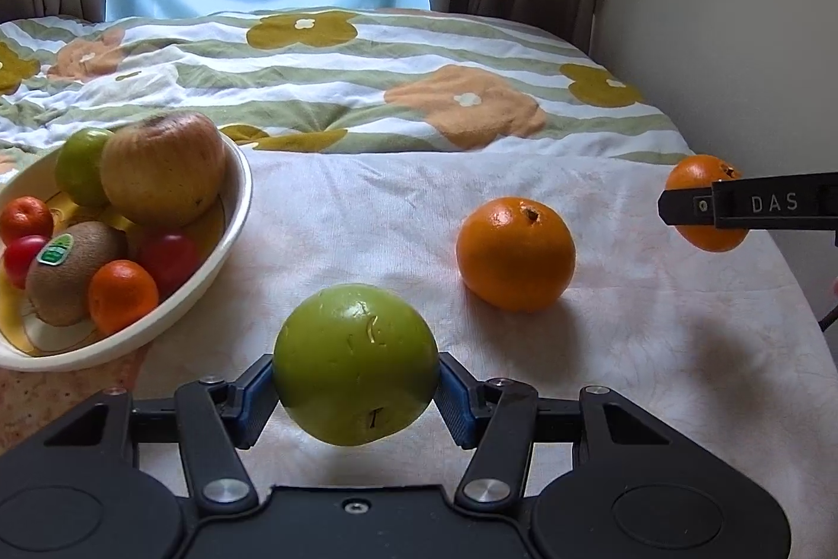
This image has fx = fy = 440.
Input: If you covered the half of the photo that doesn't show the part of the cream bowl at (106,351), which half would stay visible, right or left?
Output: left
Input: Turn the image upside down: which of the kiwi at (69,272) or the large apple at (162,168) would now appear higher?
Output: the kiwi
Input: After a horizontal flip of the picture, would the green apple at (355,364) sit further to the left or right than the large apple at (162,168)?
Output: left
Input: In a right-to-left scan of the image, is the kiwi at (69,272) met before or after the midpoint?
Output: after
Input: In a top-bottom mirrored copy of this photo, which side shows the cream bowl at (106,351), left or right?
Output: left
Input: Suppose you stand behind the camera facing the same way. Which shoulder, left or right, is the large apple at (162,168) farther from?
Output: right
